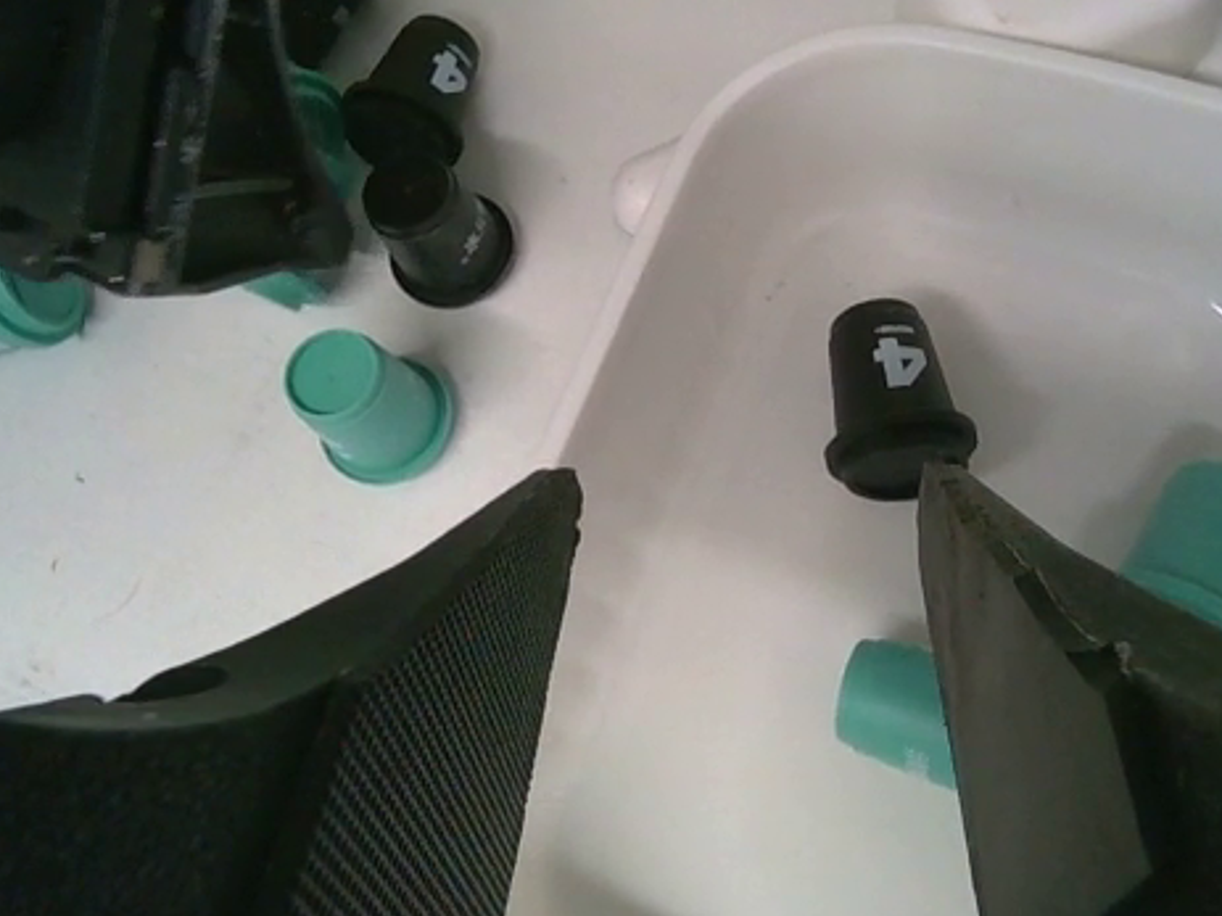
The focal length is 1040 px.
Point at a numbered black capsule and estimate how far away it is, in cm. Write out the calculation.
Pixel: (901, 421)
Endpoints: (901, 302), (901, 497)
Size in pixels = 497 − 302 = 195 px
True size ≈ 4.9 cm
Depth = focal length × true size / size in pixels = 1040 × 4.9 / 195 = 26.1 cm
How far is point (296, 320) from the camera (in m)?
0.311
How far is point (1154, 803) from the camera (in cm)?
6.4
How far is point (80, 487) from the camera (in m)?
0.301
